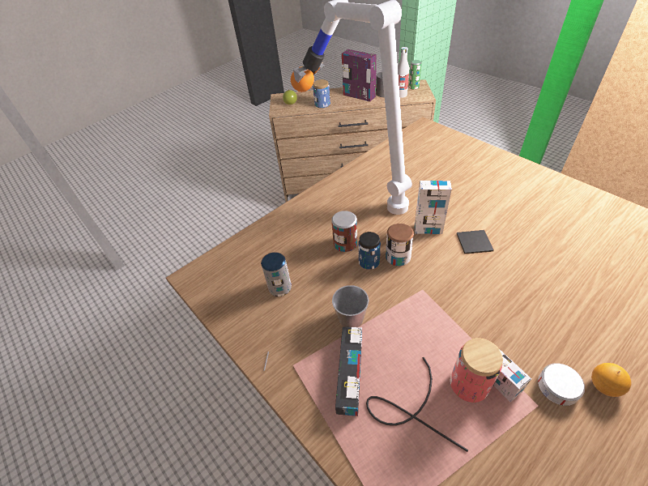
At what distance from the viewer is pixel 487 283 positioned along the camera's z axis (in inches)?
42.92

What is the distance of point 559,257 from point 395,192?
0.505 m

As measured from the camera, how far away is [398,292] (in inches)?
43.02

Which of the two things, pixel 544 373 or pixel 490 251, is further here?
pixel 490 251

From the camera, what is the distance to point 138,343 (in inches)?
74.31

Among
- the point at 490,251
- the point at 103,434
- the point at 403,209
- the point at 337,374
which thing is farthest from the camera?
the point at 103,434

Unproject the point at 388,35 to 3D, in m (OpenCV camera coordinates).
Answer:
(0.158, -0.511, 0.971)

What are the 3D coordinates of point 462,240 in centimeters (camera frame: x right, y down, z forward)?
(41.9, -0.9, 119.9)

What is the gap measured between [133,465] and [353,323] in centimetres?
116.0

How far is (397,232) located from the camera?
109.7 cm

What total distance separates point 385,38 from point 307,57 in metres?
0.397

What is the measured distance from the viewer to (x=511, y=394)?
0.850 m

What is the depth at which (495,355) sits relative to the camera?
79.4 centimetres

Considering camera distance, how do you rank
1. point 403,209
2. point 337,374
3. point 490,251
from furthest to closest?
point 403,209 → point 490,251 → point 337,374

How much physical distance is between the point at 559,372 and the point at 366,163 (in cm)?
94.3

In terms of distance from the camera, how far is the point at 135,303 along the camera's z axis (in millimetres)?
2052

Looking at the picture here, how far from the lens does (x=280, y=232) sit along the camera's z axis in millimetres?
1293

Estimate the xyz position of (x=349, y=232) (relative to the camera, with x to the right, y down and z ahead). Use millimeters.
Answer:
(74, -29, 1148)

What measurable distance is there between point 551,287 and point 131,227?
230.0 cm

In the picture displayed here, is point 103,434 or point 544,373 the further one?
point 103,434

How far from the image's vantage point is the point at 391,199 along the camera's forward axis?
4.288 ft

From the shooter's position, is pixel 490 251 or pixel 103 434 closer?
pixel 490 251

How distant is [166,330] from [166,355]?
0.139 metres
